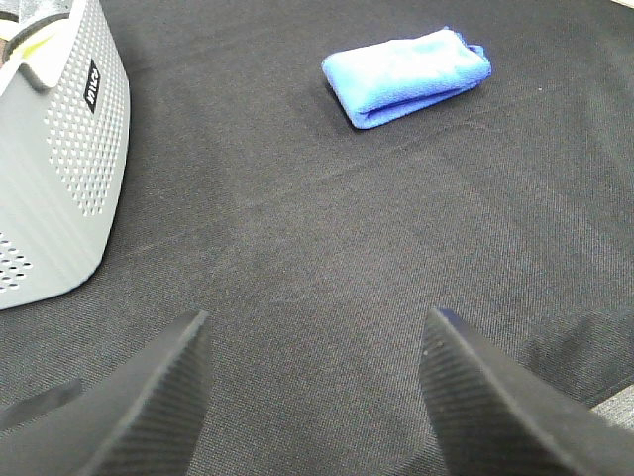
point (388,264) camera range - 42.8 centimeters.
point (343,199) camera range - 47.9 centimeters.
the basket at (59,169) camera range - 37.7 centimeters.
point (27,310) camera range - 41.8 centimeters.
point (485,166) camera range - 49.8 centimeters.
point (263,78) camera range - 61.5 centimeters.
